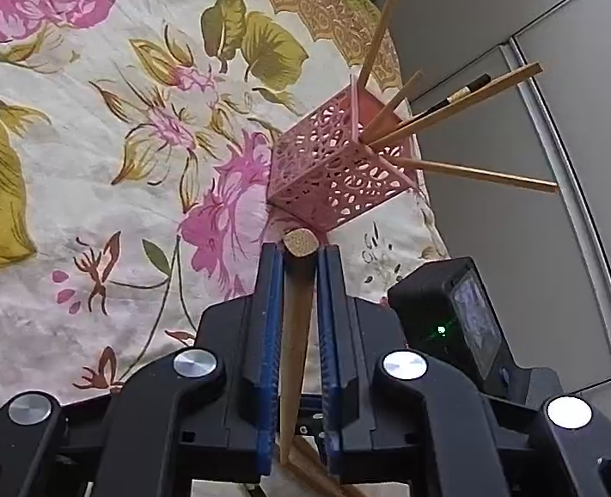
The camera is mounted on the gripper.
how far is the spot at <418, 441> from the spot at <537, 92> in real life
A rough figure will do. 104 centimeters
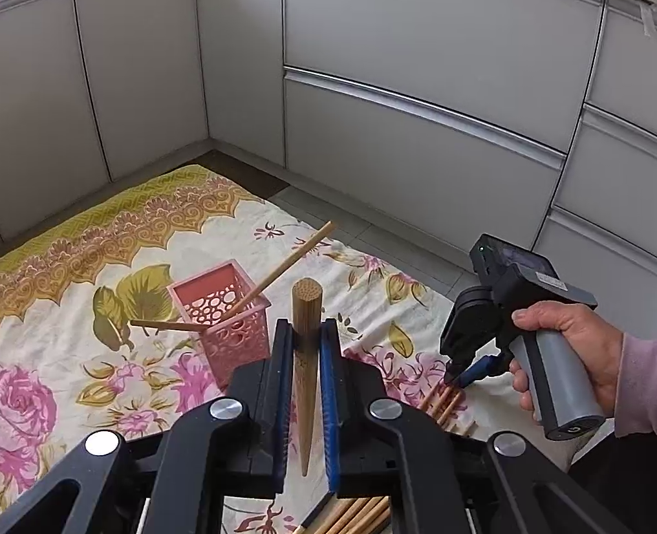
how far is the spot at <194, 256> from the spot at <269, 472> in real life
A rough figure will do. 51 centimeters
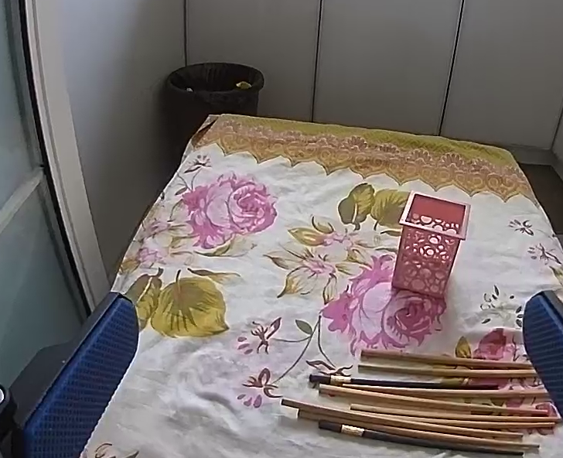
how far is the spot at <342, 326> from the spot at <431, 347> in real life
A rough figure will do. 10 centimeters
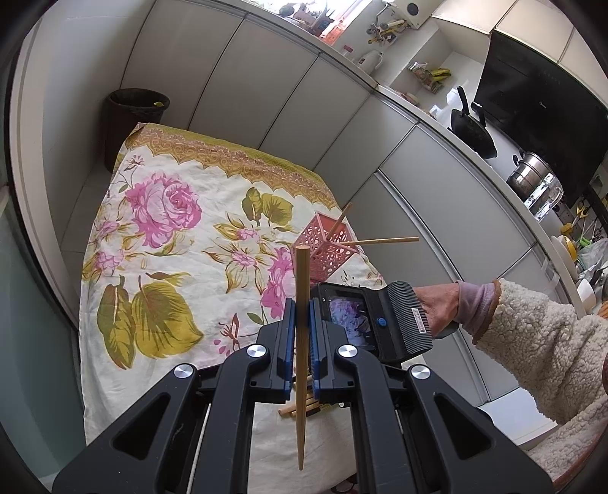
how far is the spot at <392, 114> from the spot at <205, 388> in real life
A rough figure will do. 125 centimeters
